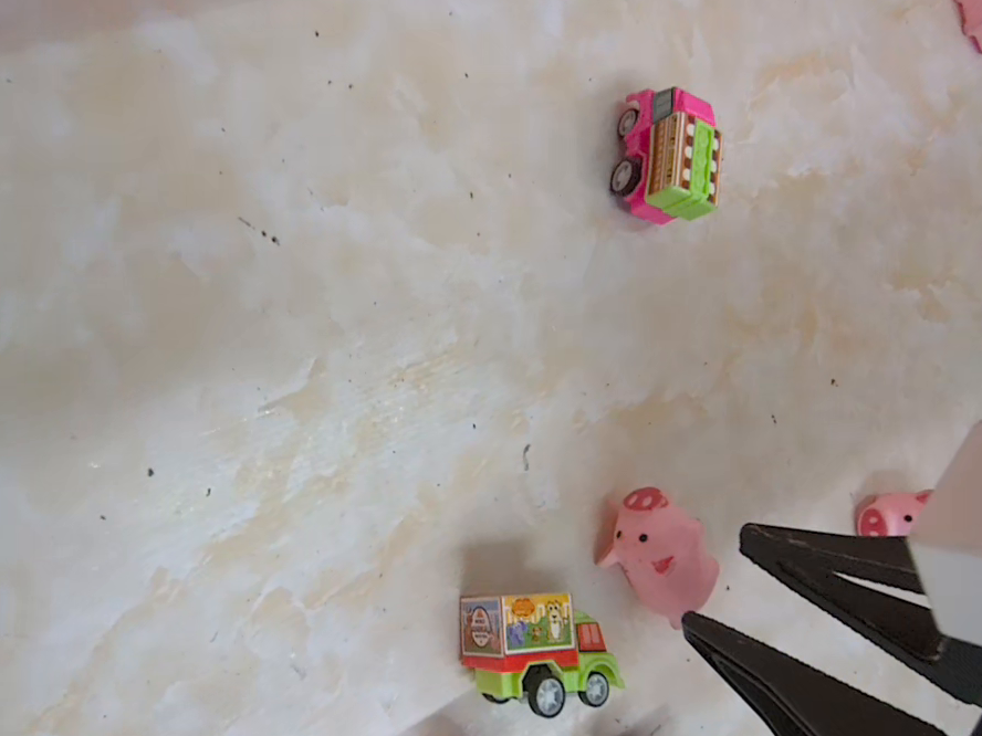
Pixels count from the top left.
Q1. Would turning the camera left swing it away from or toward the pink pig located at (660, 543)?
A1. away from

Q2. To turn away from the pink pig, should the wrist camera pan left or right?
A2. left

